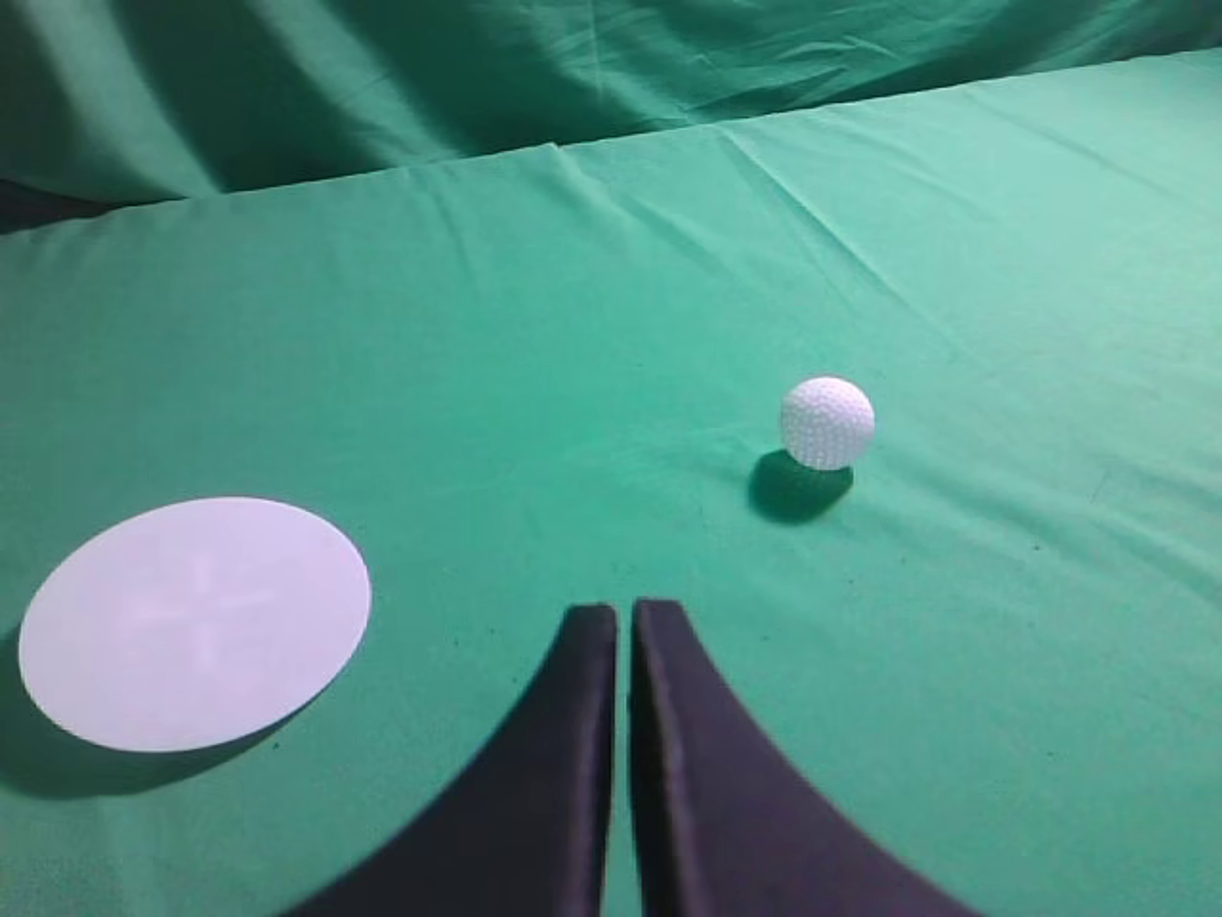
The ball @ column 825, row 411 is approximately 3.7 cm in width.
